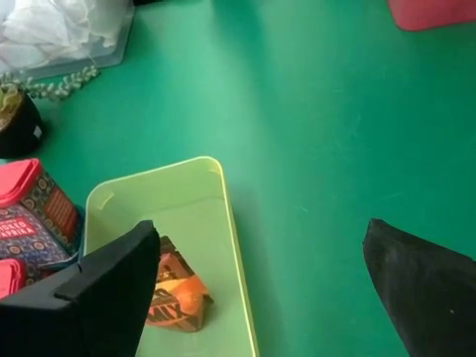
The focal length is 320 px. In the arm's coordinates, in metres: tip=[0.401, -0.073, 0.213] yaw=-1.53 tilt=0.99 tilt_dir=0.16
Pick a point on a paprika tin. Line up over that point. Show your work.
Paprika tin: at (9, 204)
Going straight down, the gripper lands at: (290, 340)
Error right in the image ≈ -0.185 m
Error up in the image ≈ 0.073 m
Image right, in the arm's axes = (cos(yaw), sin(yaw)) = (cos(-1.53), sin(-1.53)) = (0.041, -0.999)
Image up, in the arm's axes = (-sin(yaw), cos(yaw)) = (0.999, 0.041)
Move = error right × image right + error up × image up = -0.185 × (0.041, -0.999) + 0.073 × (0.999, 0.041) = (0.065, 0.188) m
New position = tip + move = (0.401, -0.073) + (0.065, 0.188) = (0.466, 0.115) m
Length of the move = √(0.065² + 0.188²) = 0.199 m
Lined up to begin with (within 0.02 m)? 0.199 ≥ 0.02, so no
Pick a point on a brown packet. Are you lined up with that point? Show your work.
Brown packet: at (181, 297)
Going straight down, the gripper lands at: (290, 340)
Error right in the image ≈ -0.072 m
Error up in the image ≈ 0.020 m
Image right, in the arm's axes = (cos(yaw), sin(yaw)) = (cos(-1.53), sin(-1.53)) = (0.041, -0.999)
Image up, in the arm's axes = (-sin(yaw), cos(yaw)) = (0.999, 0.041)
Move = error right × image right + error up × image up = -0.072 × (0.041, -0.999) + 0.020 × (0.999, 0.041) = (0.017, 0.073) m
New position = tip + move = (0.401, -0.073) + (0.017, 0.073) = (0.418, 0.000) m
Length of the move = √(0.017² + 0.073²) = 0.075 m
Lined up (within 0.02 m)? 0.075 ≥ 0.02, so no
